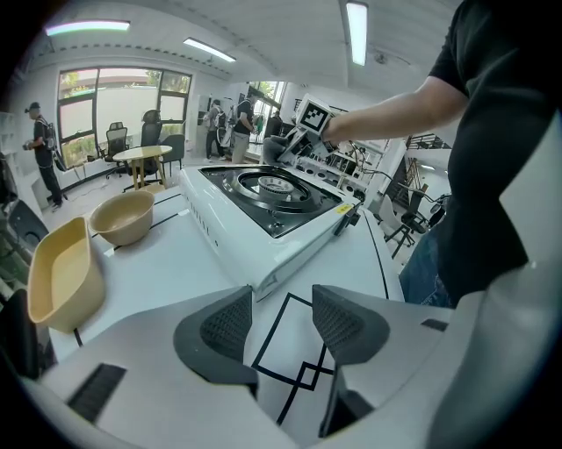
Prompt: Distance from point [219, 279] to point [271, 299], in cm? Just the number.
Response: 8.2

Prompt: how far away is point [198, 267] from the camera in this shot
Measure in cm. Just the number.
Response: 17.4

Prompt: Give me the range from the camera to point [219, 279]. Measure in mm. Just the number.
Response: 170

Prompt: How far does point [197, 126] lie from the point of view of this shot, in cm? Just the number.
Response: 299.9

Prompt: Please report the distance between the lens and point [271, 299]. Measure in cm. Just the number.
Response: 17.9

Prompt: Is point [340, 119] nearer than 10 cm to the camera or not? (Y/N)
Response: N

